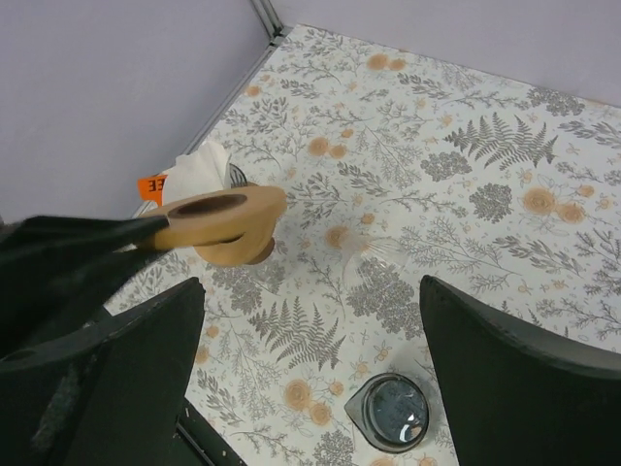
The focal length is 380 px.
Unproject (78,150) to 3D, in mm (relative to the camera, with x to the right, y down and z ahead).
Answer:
(-431, -157, 686)

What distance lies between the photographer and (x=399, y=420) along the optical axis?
37.1 centimetres

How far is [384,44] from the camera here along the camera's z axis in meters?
0.717

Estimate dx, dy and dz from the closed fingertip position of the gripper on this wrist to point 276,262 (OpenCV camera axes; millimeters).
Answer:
(-60, 22, 468)

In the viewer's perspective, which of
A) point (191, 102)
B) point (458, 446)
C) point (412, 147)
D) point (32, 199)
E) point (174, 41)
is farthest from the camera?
point (191, 102)

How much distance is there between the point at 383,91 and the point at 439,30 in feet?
0.418

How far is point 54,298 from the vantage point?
0.607 feet

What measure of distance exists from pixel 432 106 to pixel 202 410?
0.604 metres

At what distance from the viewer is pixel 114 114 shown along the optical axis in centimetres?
70.5

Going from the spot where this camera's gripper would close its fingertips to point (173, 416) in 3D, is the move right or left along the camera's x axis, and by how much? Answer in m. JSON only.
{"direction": "left", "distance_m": 0.041}

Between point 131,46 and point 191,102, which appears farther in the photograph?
point 191,102

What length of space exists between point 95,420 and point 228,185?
357 mm

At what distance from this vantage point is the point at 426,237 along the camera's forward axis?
552mm

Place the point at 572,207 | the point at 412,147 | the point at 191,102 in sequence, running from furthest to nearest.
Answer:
the point at 191,102 > the point at 412,147 > the point at 572,207

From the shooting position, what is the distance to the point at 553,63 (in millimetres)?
540

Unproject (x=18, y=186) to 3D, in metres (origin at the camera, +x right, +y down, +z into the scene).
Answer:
(-0.504, -0.086, 0.641)

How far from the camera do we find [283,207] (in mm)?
275

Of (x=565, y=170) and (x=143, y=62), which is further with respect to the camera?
(x=143, y=62)

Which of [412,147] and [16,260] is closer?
[16,260]

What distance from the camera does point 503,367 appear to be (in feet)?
0.273

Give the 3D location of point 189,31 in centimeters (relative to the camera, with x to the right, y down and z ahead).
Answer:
(-24.5, -40.3, 73.9)

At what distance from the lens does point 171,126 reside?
0.808 m

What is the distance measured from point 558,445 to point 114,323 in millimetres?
100

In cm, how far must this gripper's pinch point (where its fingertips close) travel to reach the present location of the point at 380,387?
26.9

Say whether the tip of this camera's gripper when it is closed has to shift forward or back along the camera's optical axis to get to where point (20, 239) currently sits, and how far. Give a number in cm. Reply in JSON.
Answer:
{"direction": "forward", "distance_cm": 5.1}

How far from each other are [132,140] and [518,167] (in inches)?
27.50

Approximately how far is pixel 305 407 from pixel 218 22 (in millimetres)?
745
